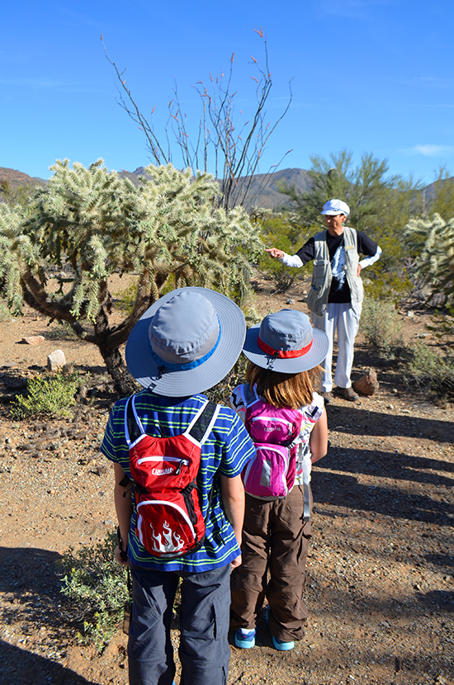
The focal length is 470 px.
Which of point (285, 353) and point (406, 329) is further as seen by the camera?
point (406, 329)

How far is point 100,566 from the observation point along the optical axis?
2330 mm

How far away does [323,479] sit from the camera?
3.64 m

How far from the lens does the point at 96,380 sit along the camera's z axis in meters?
5.26

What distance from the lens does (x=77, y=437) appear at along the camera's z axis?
4121 millimetres

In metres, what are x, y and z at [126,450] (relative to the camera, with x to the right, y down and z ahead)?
(-0.30, 0.33, 1.42)

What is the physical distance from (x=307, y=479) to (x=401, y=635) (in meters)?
0.93

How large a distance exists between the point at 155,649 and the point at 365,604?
135 centimetres

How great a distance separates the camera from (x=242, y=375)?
15.5 ft

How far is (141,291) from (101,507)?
1.99 meters

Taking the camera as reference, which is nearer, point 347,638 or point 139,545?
point 139,545

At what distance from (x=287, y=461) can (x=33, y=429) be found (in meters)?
3.13

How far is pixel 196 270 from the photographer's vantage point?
4465 millimetres

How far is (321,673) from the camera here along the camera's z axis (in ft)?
6.50

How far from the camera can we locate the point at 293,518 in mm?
1935

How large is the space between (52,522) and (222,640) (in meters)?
1.93

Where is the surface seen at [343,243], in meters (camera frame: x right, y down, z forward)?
(1.08, -0.92, 4.38)

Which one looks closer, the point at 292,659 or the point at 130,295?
the point at 292,659

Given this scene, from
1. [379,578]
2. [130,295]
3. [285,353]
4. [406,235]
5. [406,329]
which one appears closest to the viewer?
[285,353]

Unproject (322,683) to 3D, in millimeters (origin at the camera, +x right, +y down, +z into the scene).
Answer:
(391, 1401, 1934)

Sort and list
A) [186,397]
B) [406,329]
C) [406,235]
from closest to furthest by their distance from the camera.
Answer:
[186,397], [406,329], [406,235]

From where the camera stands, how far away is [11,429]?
427cm

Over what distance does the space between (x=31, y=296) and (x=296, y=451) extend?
11.0ft
